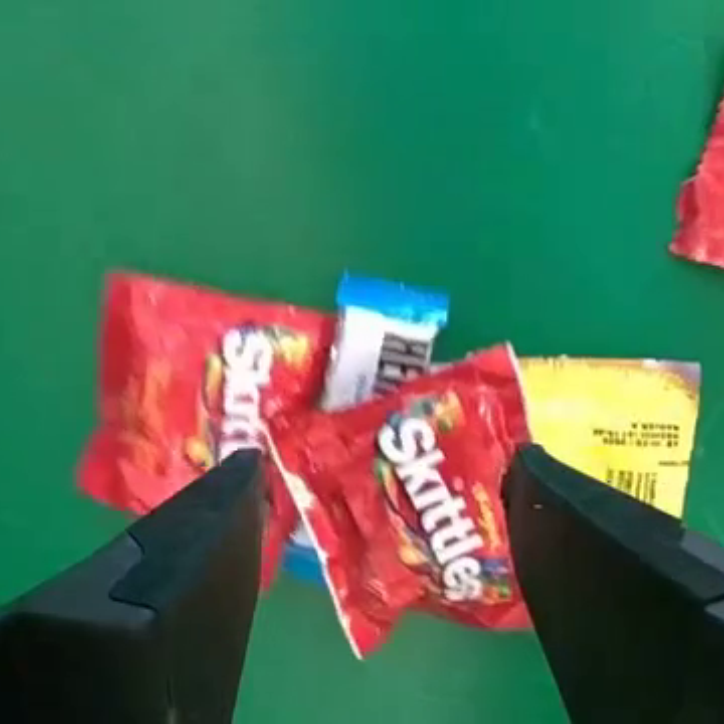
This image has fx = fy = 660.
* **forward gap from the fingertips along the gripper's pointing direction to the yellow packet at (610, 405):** 3.2 in
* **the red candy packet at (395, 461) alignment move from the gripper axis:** 0.3 in to the right; 1.3 in down
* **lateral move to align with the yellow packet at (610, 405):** 2.9 in to the right
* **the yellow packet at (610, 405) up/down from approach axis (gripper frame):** 0.9 in down
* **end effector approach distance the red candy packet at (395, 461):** 2.6 in
